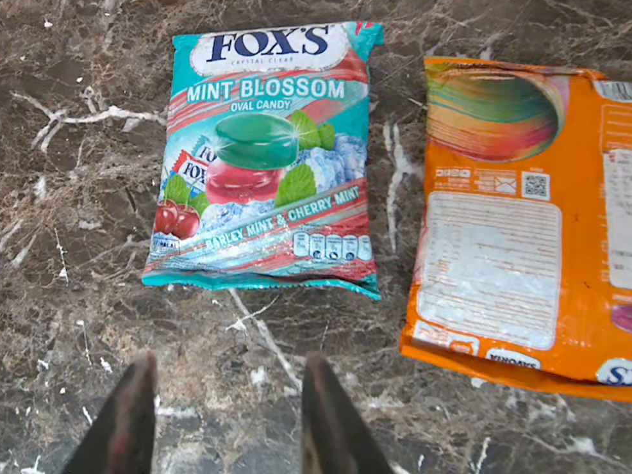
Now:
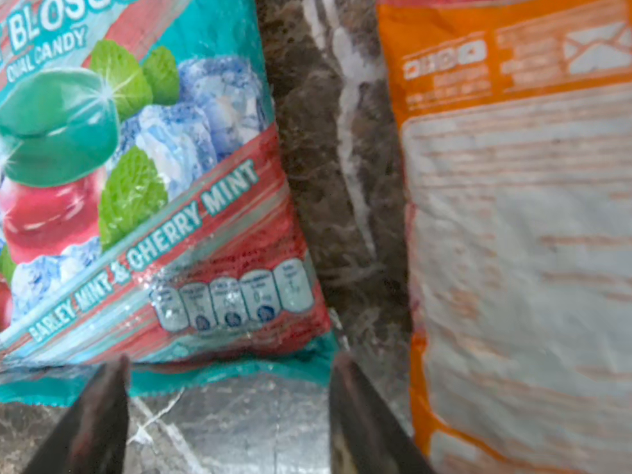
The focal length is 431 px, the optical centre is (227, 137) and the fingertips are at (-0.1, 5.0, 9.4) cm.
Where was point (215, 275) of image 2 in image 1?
[330, 233]
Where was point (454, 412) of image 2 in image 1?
[429, 309]
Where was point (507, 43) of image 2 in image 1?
[478, 174]
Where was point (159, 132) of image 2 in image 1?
[319, 161]
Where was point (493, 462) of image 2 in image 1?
[440, 331]
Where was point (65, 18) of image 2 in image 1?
[280, 93]
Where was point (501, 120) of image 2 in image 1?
[471, 199]
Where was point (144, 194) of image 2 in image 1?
[304, 186]
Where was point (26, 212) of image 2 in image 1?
[229, 178]
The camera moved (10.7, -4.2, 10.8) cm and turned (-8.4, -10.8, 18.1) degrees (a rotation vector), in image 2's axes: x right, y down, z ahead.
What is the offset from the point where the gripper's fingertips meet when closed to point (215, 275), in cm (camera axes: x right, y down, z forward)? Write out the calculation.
Same point in image 1: (330, 233)
Lens distortion: small
With the camera's turn undone = (330, 233) rotated by (8.4, 10.8, -18.1) degrees = (434, 122)
Shift in x = 434 - 215 = 219 px
Pixels from centre = 434 - 227 = 207 px
Depth = (focal length * move right - pixels from centre * move ahead) / shift = (431 * 10.7 - 207 * 10.8) / 219 = (4611.7 - 2235.6) / 219 = 2376.1 / 219 = 10.8 cm
Right of the camera ≈ -0.3 cm
Down from the camera ≈ 3.3 cm
Offset = (right, down, depth) - fingertips = (-0.3, 3.3, 10.8) - (-0.1, 5.0, 9.4) = (-0.2, -1.7, 1.4) cm
Is that point where the fingertips would close? no
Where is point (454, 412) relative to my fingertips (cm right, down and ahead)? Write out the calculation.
Same point in image 1: (429, 309)
Lens distortion: small
With the camera's turn undone = (429, 309) rotated by (8.4, 10.8, -18.1) degrees = (567, 168)
Shift in y = 168 - 412 = -244 px
Pixels from centre = 168 - 137 = 31 px
Depth = (focal length * move down - pixels from centre * move ahead) / shift = (431 * (-4.2) - 31 * 10.8) / (-244) = (-1810.2 - 334.8) / (-244) = -2145 / (-244) = 8.8 cm
Right of the camera ≈ 4.6 cm
Down from the camera ≈ 5.3 cm
Offset = (right, down, depth) - fingertips = (4.6, 5.3, 8.8) - (-0.1, 5.0, 9.4) = (4.7, 0.3, -0.6) cm
Is that point where the fingertips would close? maybe
